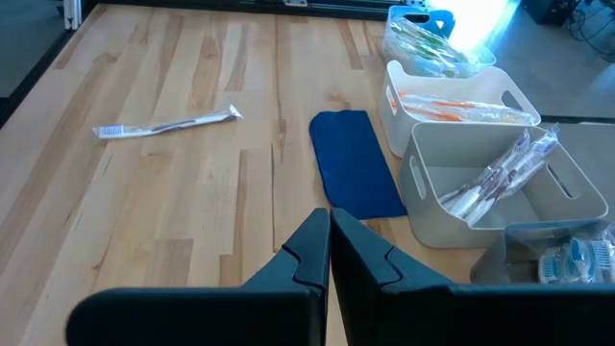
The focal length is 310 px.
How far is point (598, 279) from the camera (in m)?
0.304
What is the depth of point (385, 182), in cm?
42.1
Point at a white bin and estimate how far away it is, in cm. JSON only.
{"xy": [454, 148], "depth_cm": 42.2}
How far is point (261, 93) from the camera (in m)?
0.516
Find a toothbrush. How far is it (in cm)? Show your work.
Location: (111, 131)
Endpoints: (97, 135), (238, 112)
Apparent size = √((238 − 97)² + (135 − 112)²) = 143 px
Real size ≈ 19.3 cm
Depth = focal length × real size ÷ apparent size = 310 × 19.3 ÷ 143 = 41.8 cm
